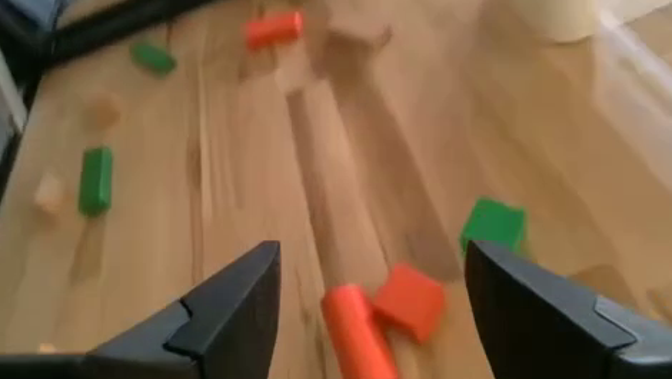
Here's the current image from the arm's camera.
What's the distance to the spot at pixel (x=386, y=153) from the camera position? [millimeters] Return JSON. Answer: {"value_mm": 363}
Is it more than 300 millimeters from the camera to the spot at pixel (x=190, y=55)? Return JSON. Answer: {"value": true}
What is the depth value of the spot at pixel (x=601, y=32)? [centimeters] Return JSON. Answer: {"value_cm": 28.2}
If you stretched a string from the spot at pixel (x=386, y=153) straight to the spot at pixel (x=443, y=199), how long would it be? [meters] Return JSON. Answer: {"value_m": 0.062}
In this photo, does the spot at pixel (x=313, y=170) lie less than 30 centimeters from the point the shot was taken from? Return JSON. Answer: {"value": false}
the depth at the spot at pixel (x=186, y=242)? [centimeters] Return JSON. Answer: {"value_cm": 37.1}
